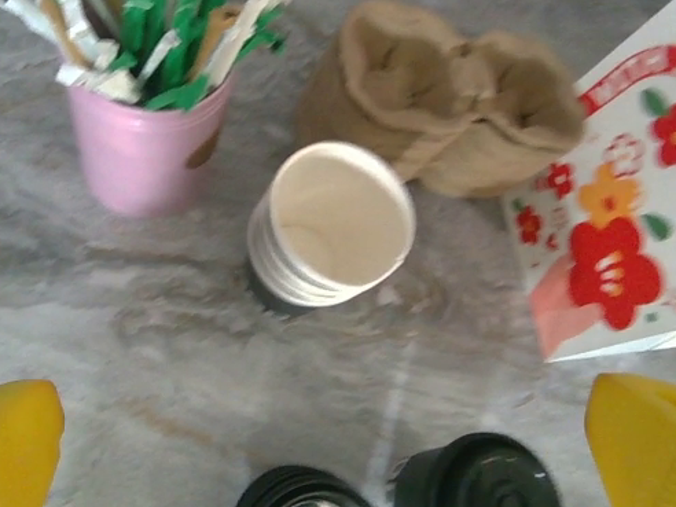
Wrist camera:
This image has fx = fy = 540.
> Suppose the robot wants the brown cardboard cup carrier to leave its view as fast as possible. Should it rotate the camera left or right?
left
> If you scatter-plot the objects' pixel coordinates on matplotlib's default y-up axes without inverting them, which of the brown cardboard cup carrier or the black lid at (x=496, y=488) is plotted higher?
the black lid
